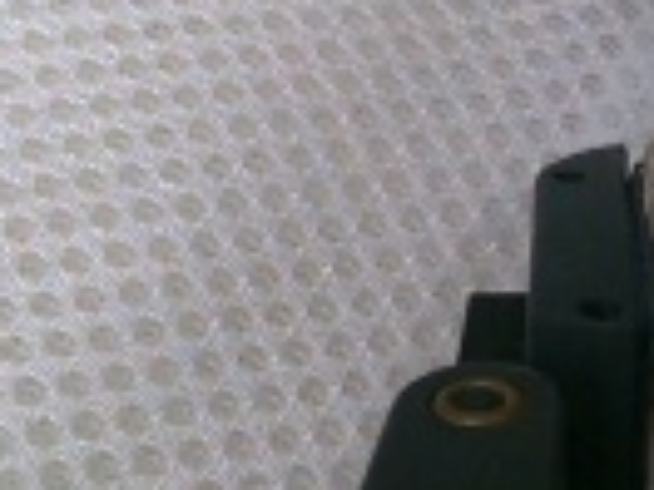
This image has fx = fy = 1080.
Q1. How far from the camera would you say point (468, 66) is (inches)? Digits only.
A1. 4.8

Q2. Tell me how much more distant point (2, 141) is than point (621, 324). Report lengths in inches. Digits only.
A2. 2.6

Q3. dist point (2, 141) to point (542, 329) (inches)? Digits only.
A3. 3.2

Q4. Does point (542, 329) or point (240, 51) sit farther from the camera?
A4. point (240, 51)

